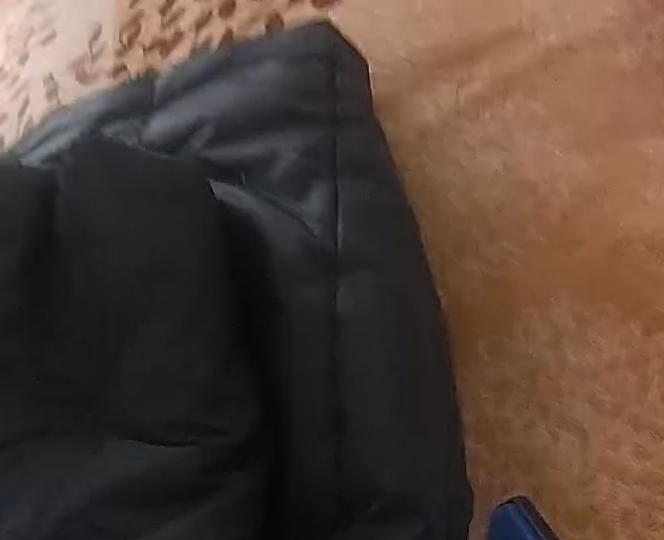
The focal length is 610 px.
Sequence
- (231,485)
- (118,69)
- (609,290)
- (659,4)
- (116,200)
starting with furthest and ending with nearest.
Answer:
1. (118,69)
2. (659,4)
3. (609,290)
4. (116,200)
5. (231,485)

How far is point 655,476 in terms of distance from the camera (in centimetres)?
16.4

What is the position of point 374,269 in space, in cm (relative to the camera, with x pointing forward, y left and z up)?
(15.5, -1.1, 0.0)

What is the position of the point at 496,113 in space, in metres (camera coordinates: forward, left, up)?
(0.258, -0.073, 0.069)

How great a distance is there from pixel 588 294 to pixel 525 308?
0.02 meters

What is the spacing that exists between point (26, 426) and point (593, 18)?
28.3 centimetres

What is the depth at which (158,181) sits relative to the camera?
0.16 metres

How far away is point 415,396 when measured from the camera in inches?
5.56

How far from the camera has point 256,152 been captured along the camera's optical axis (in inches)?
7.33

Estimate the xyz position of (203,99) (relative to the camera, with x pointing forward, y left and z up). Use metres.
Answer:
(0.215, 0.045, 0.063)

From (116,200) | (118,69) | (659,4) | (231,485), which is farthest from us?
(118,69)

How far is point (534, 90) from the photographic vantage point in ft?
0.83

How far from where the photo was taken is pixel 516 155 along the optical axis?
9.59 inches

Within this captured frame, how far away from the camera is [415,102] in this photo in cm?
28.4

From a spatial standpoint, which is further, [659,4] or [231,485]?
[659,4]

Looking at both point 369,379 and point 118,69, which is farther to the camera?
point 118,69

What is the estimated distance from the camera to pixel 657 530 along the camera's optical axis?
0.16 meters

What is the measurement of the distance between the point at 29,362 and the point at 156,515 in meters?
0.06

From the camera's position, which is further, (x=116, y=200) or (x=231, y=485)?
(x=116, y=200)

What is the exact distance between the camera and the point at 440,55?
0.958 ft

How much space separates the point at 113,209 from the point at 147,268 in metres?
0.02

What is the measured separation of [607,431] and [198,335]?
13.0 centimetres

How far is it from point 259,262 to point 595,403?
0.12 m
